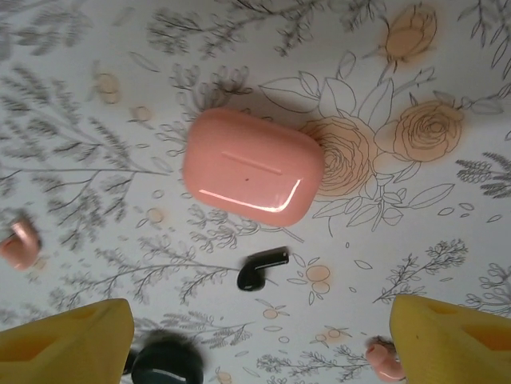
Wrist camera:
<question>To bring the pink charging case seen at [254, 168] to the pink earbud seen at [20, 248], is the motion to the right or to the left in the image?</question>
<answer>Left</answer>
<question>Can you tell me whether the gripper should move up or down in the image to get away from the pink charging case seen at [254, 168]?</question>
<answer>Down</answer>
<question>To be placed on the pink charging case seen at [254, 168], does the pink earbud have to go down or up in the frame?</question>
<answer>Up</answer>
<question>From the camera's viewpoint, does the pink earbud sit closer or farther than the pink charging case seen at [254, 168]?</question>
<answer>Farther</answer>
